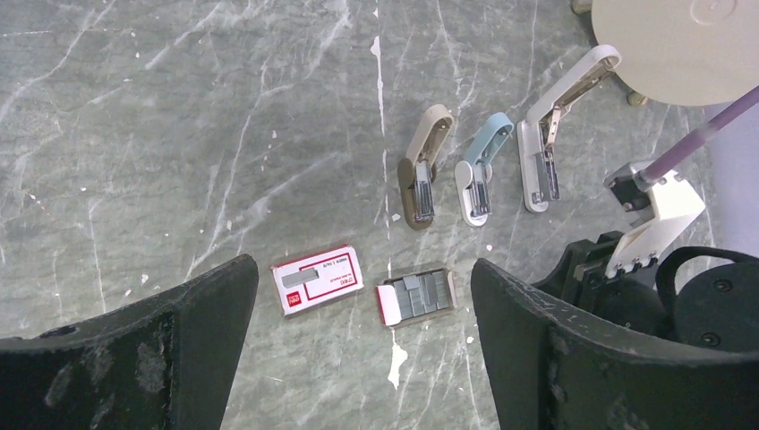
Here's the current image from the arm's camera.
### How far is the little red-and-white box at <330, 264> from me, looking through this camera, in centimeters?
Roughly 31.0 cm.

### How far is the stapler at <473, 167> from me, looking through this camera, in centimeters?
Roughly 37.3 cm.

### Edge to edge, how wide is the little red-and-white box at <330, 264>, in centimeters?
Roughly 3.8 cm.

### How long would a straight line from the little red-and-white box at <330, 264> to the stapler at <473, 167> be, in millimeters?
Roughly 167 mm.

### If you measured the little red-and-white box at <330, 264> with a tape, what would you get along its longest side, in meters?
Roughly 0.066 m.

